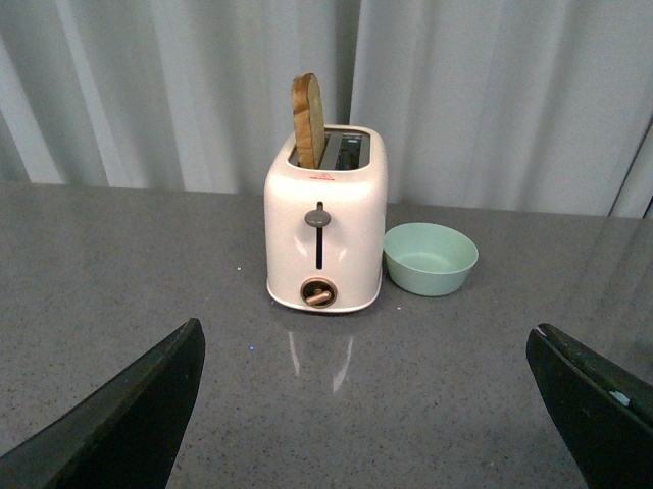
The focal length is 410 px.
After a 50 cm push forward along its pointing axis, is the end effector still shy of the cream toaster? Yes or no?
no

